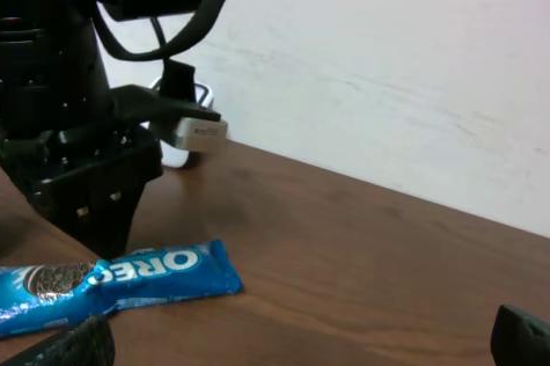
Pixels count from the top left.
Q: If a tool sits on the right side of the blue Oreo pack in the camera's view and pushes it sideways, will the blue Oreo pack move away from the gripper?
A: yes
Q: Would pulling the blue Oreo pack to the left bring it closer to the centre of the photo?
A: no
